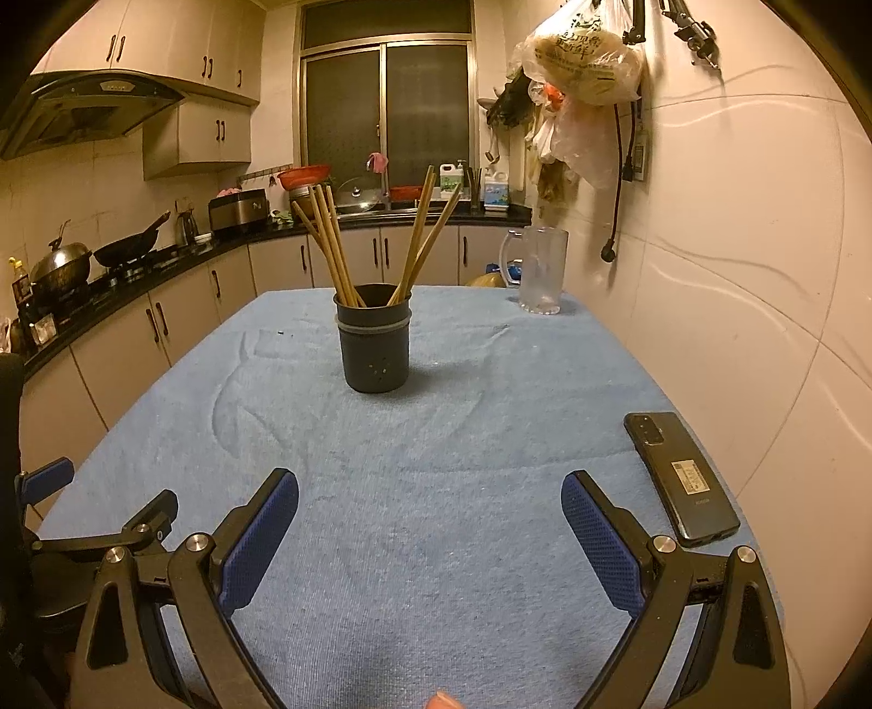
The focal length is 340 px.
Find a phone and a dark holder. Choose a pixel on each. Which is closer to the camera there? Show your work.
Phone: at (697, 505), depth ≈ 19.9 cm
Dark holder: at (374, 333), depth ≈ 32.4 cm
Comparison: 19.9 < 32.4
Answer: phone
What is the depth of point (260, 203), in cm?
142.9
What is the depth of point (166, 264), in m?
1.020
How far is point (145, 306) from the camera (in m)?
0.821
